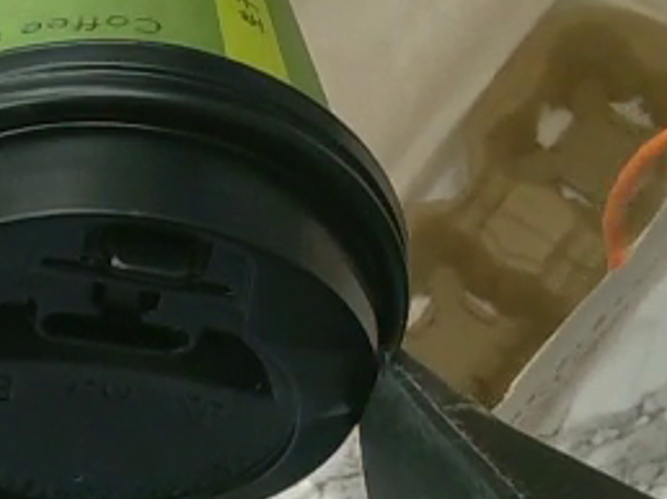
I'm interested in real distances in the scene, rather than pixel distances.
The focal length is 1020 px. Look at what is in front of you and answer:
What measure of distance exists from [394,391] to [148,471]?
44 mm

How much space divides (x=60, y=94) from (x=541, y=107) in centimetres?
42.7

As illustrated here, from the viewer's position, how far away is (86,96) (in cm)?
11.7

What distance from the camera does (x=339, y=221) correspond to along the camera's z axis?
5.28 inches

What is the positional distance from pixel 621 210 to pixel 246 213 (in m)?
0.409

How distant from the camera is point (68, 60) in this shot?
0.394 ft

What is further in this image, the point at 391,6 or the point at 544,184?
the point at 544,184

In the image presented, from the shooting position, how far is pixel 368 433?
145 millimetres

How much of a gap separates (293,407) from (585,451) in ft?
1.331

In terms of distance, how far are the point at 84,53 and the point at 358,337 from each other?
0.050 meters

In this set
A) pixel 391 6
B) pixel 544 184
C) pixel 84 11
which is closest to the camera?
pixel 84 11

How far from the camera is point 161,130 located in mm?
121

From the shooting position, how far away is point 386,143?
466 mm

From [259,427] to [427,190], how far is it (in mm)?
387

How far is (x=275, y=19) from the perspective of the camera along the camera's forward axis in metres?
0.161

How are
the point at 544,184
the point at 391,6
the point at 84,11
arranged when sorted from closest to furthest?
the point at 84,11 → the point at 391,6 → the point at 544,184

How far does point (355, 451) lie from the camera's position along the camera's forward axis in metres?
0.567

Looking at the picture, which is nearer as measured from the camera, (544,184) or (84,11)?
(84,11)

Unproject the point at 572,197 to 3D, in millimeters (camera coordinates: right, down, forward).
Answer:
(114, -25, 522)

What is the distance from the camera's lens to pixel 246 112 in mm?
123

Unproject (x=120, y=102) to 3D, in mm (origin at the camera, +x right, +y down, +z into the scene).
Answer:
(-25, -18, 118)

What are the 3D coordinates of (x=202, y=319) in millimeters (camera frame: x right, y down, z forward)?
(-17, 9, 128)
